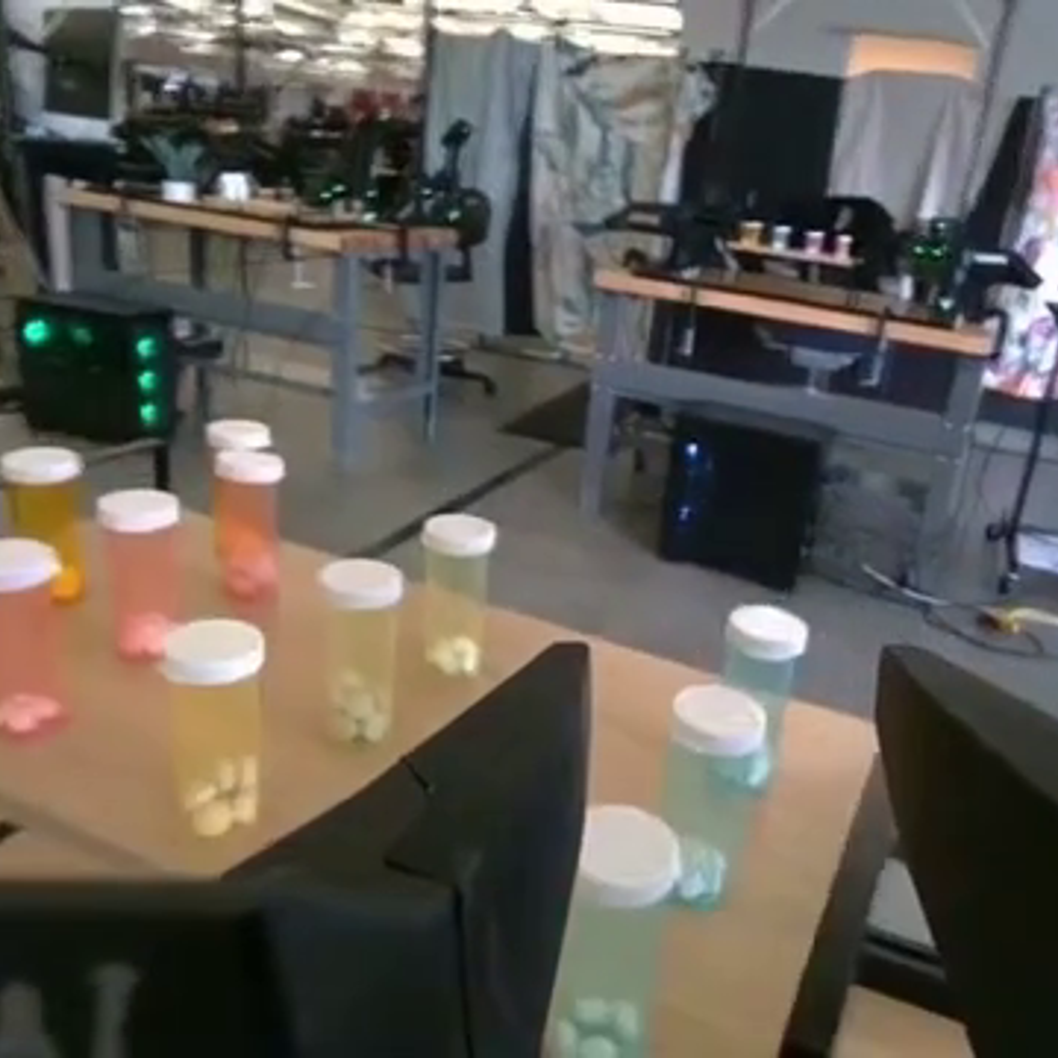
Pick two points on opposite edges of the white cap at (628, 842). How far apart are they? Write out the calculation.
Real size ≈ 2.4 cm
Opposite edges: (628, 806), (628, 906)
Size in pixels = 906 − 806 = 100 px
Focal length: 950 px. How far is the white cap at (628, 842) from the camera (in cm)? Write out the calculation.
Distance = focal length × real size / size in pixels = 950 × 2.4 / 100 = 22.8 cm
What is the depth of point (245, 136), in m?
3.558
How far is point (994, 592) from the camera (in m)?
3.145
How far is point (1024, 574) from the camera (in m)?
3.188
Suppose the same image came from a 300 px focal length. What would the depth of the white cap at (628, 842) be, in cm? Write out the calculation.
Distance = focal length × real size / size in pixels = 300 × 2.4 / 100 = 7.2 cm
